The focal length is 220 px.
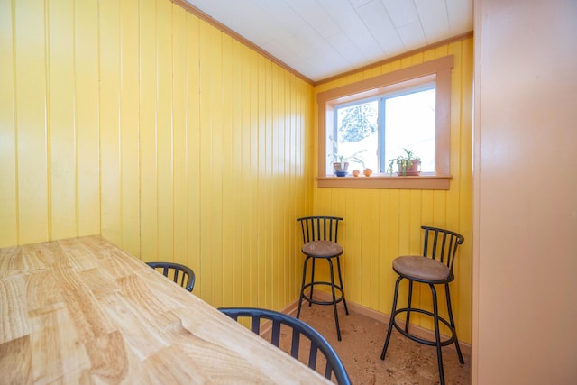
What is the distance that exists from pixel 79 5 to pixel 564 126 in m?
2.22

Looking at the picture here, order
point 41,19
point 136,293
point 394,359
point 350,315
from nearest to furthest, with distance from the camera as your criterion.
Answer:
1. point 136,293
2. point 41,19
3. point 394,359
4. point 350,315

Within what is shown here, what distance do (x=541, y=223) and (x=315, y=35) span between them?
178 cm

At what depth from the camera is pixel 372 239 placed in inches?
84.7

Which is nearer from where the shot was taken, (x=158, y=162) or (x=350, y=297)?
(x=158, y=162)

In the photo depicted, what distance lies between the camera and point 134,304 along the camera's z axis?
1.70 ft

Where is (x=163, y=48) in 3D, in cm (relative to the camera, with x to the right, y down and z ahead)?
(-74, -86, 130)

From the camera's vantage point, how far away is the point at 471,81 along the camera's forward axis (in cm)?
168

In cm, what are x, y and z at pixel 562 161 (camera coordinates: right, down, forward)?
(115, -13, 92)

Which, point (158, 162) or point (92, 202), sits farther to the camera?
point (158, 162)

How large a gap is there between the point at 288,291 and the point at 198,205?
1.32 m

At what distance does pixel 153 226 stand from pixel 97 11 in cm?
111

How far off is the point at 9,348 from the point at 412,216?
7.28 feet

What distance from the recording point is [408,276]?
4.85 ft

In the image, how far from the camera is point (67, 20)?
994mm

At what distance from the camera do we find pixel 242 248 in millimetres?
1774

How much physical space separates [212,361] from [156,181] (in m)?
1.18

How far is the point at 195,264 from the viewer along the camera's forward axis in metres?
1.46

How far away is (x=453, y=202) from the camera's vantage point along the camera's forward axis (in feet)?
5.77

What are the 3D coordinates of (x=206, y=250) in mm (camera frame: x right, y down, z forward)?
(-573, 401, 1523)

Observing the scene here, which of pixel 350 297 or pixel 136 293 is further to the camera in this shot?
pixel 350 297

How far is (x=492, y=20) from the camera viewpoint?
1037 mm

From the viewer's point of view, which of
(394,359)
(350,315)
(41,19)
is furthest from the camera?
(350,315)
